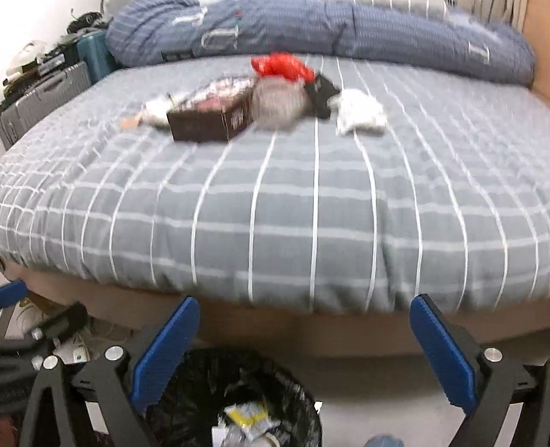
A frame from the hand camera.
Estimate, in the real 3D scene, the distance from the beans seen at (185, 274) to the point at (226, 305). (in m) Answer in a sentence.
I'd need a view that shows the beans, and this one doesn't.
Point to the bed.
(300, 212)
